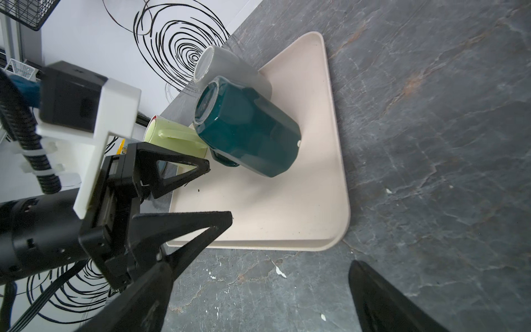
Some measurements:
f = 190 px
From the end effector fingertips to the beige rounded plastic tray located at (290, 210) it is 125 mm.
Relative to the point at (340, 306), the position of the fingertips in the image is higher.
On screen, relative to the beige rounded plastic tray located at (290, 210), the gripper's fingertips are lower.
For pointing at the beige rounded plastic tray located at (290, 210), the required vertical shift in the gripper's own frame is down.
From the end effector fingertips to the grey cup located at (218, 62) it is 235 mm.
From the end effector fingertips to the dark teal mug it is 123 mm.
